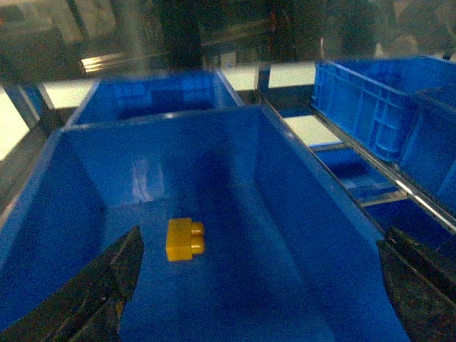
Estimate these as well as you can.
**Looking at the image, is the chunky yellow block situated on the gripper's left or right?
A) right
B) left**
B)

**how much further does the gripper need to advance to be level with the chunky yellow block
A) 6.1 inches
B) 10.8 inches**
B)

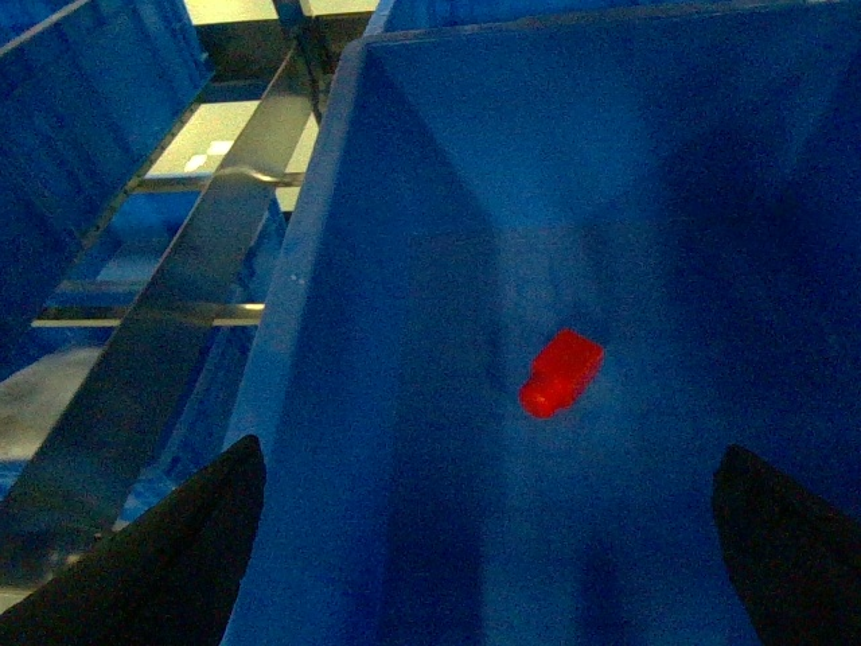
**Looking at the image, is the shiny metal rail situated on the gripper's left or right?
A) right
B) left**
B)

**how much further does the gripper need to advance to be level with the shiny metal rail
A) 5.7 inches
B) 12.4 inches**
B)

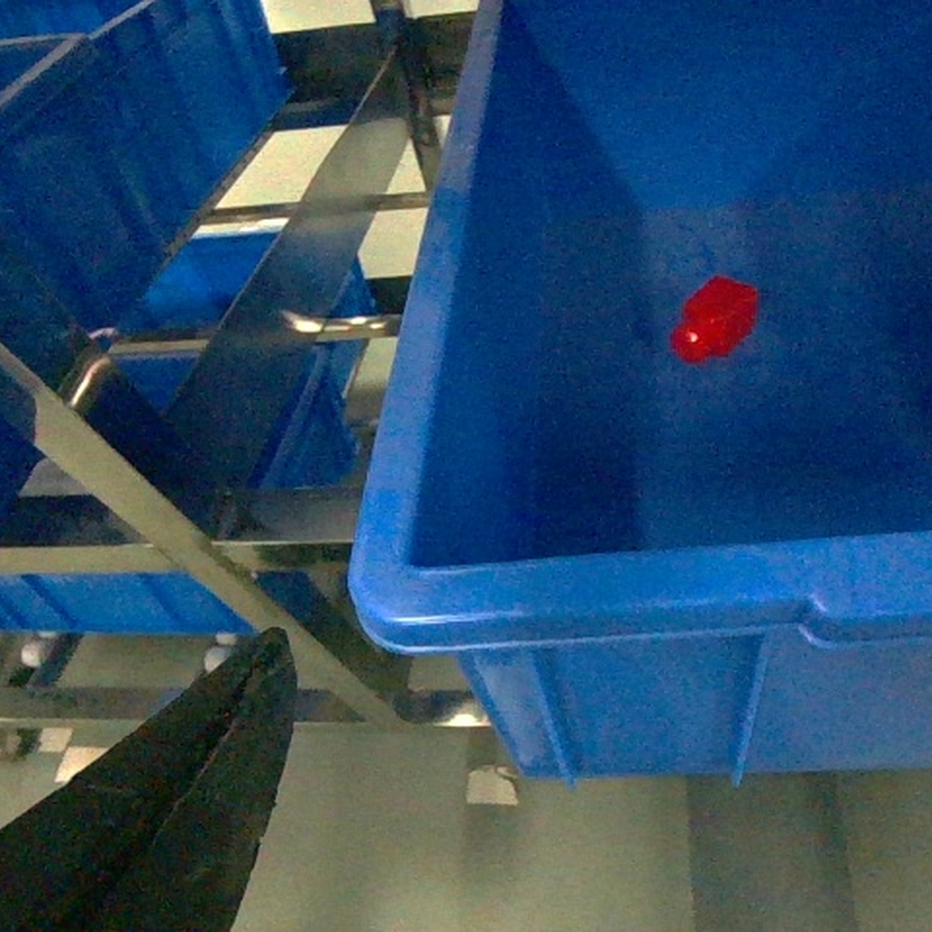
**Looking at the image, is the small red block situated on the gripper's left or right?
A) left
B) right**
B)

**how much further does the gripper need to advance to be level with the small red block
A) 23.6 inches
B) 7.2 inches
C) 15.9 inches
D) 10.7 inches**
C)

